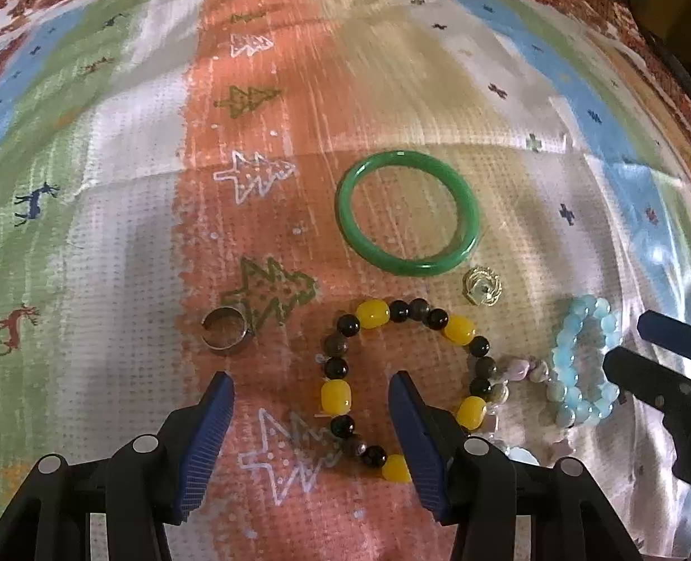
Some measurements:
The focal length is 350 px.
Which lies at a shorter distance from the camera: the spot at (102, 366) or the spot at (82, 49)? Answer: spot at (102, 366)
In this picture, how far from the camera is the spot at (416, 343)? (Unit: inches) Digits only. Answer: 5.8
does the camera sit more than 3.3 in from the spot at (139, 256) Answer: yes
